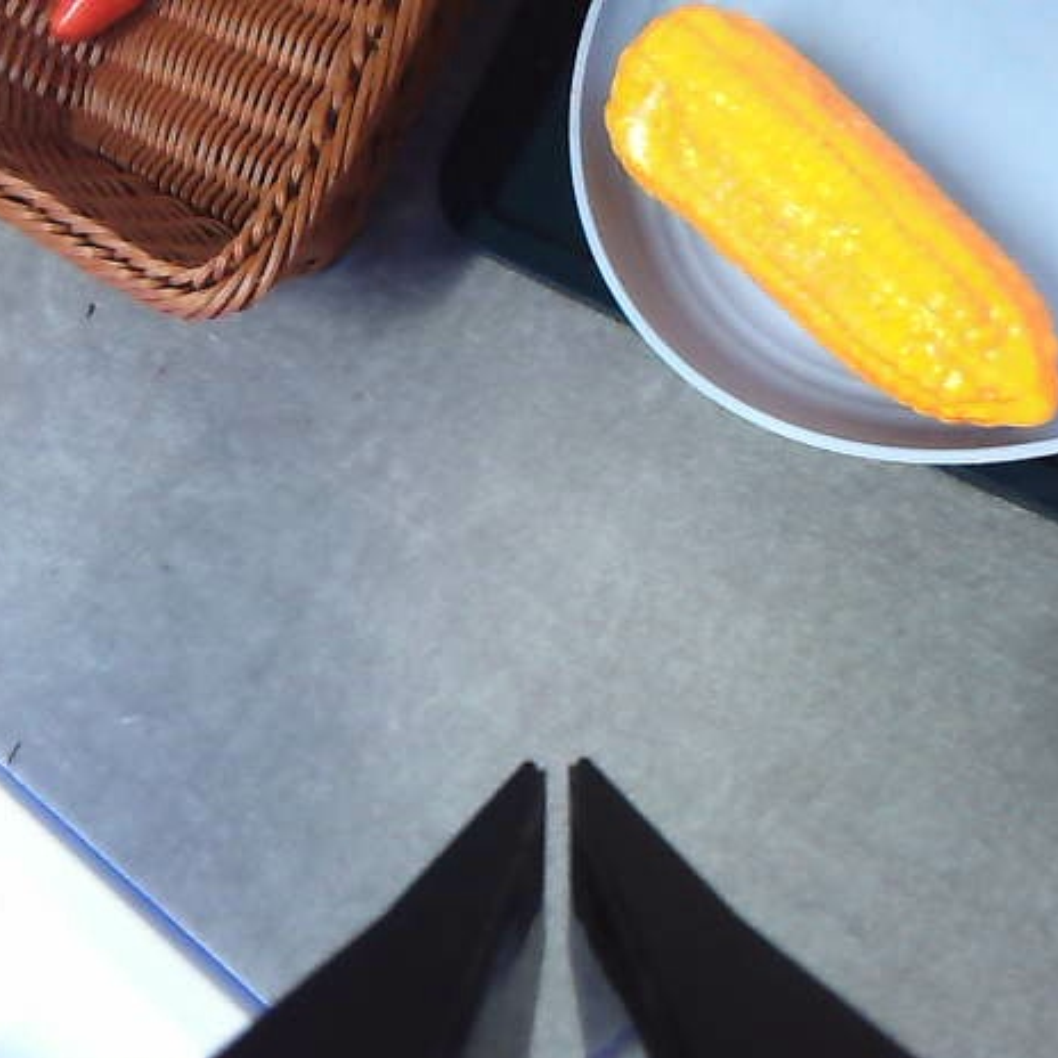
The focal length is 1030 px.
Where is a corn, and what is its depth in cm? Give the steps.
Position in the image: (831, 210)
Edges: (632, 42), (1055, 414)
Size in pixels = sqrt((1055 - 632)**2 + (414 - 42)**2) = 563 px
Physical size ~ 13.4 cm
Distance = focal length * physical size / size in pixels = 1030 * 13.4 / 563 = 24.5 cm
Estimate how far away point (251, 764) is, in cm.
32.1
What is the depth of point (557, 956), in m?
0.273
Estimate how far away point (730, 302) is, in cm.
27.3
